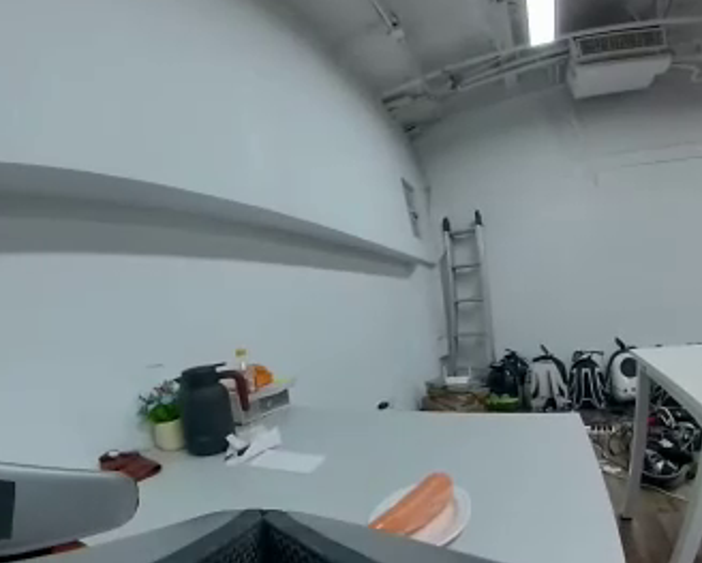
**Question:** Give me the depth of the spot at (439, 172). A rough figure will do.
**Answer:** 3.4 metres

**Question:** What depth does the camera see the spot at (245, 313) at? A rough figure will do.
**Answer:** 1.1 metres

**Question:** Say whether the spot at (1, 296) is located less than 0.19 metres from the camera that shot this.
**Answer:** no

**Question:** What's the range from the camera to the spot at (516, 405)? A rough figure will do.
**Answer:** 2.4 metres

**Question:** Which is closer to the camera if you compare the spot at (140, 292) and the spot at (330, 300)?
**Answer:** the spot at (140, 292)

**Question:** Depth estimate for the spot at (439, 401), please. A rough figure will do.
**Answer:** 2.3 metres

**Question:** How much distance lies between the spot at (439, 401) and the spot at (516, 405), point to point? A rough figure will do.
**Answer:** 0.7 metres

